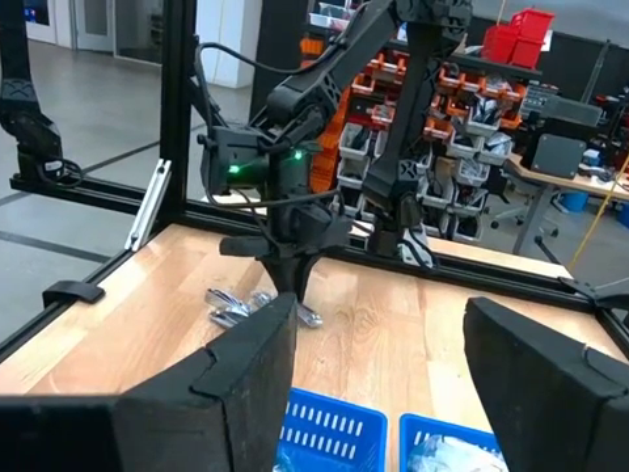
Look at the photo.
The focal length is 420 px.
What vertical jog, in the tool frame, puts the fingertips in line with the blue basket located at x=332, y=438? Looks like 23.0cm down.
Please estimate how far the blue basket located at x=332, y=438 lies ahead of the gripper tips along its pointing axis. About 18.0cm along the axis.
If I wanted my jaws lined up with the blue basket located at x=332, y=438, how far would I slide sideways? Should be 1.4cm to the left.
